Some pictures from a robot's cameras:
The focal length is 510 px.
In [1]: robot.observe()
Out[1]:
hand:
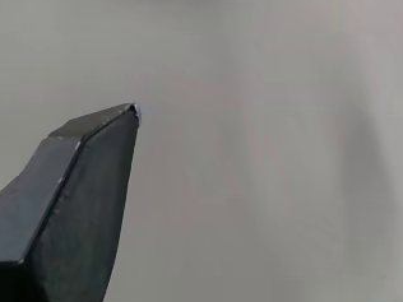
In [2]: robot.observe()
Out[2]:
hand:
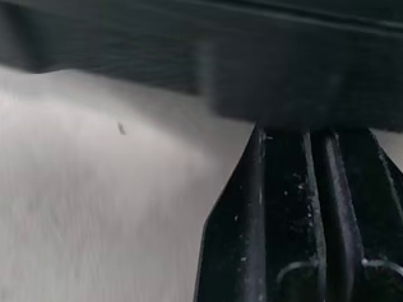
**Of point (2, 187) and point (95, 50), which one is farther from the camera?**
Point (2, 187)

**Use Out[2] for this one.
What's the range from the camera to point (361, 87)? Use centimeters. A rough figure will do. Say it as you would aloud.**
Six centimetres

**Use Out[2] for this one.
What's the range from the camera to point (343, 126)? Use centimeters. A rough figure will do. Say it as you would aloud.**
Seven centimetres

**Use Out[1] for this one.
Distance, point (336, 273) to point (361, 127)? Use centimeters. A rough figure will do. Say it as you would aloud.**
Four centimetres

